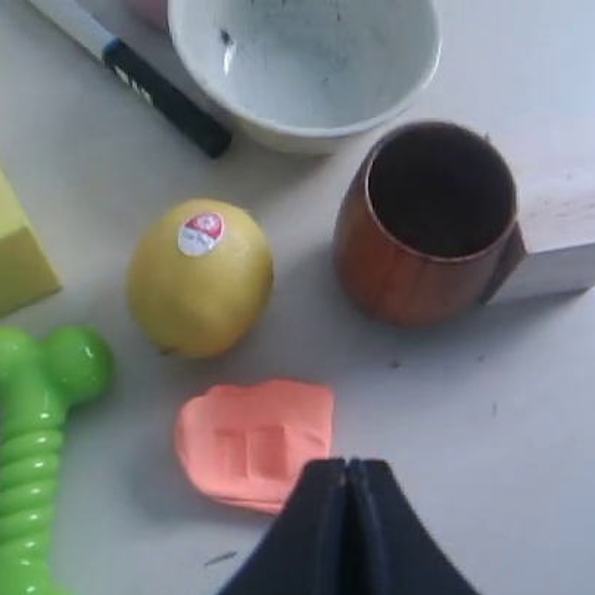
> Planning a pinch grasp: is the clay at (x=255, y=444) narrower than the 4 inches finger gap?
yes
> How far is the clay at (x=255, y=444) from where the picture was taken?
Maybe 31.5 centimeters.
